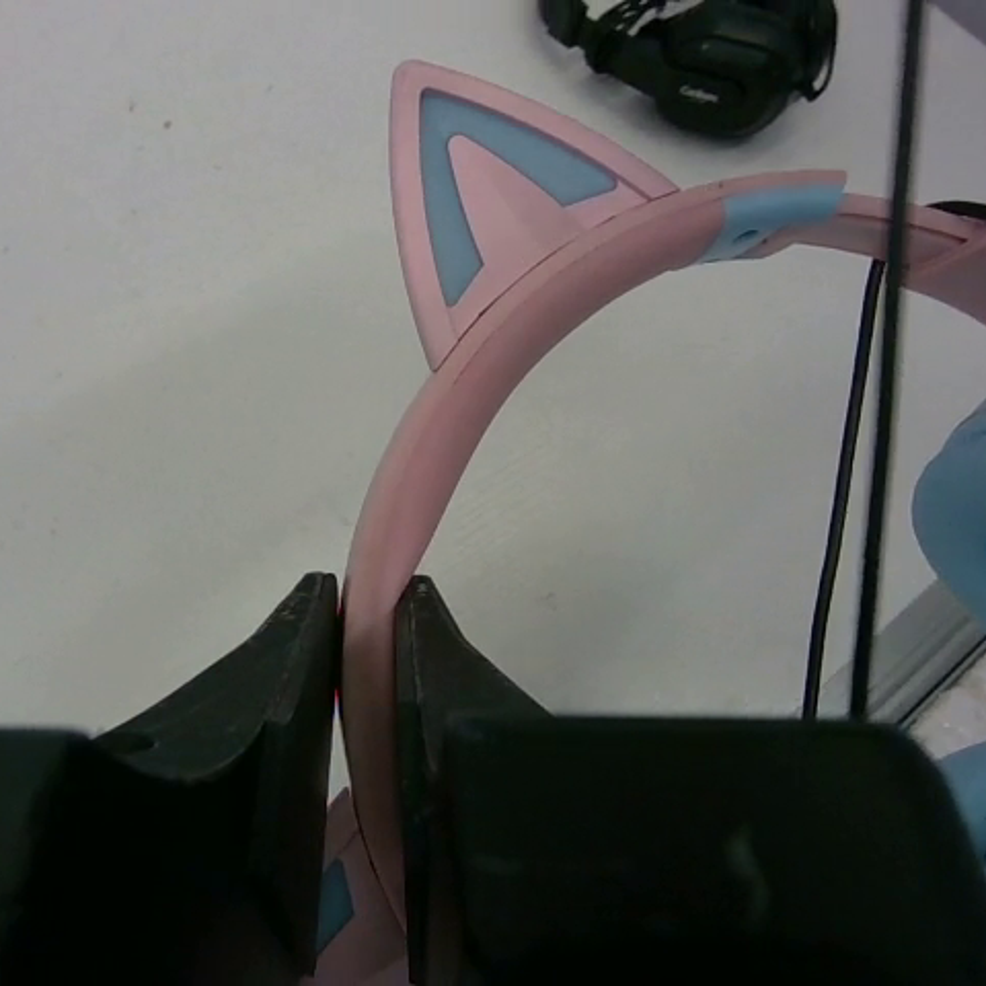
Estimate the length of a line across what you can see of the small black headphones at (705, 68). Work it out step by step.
True span ≈ 15.0 cm
Opposite edges: (592, 68), (832, 68)
Span in pixels = 832 - 592 = 240 px
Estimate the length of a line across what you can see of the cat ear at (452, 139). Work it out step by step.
True span ≈ 3.9 cm
Opposite edges: (400, 69), (541, 259)
Span in pixels = sqrt((541 - 400)^2 + (259 - 69)^2) = 237 px
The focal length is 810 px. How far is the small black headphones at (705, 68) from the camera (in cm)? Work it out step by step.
Distance from the camera = focal length * true span / span in pixels = 810 * 15.0 / 240 = 50.6 cm
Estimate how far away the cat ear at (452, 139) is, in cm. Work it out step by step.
Distance from the camera = focal length * true span / span in pixels = 810 * 3.9 / 237 = 13.3 cm
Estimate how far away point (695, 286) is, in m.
0.480
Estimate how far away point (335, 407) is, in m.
0.434
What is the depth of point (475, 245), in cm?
13.1
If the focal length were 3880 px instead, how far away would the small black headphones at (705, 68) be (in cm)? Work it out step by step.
Distance from the camera = focal length * true span / span in pixels = 3880 * 15.0 / 240 = 242.5 cm
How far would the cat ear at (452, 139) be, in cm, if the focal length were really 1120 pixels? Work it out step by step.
Distance from the camera = focal length * true span / span in pixels = 1120 * 3.9 / 237 = 18.4 cm
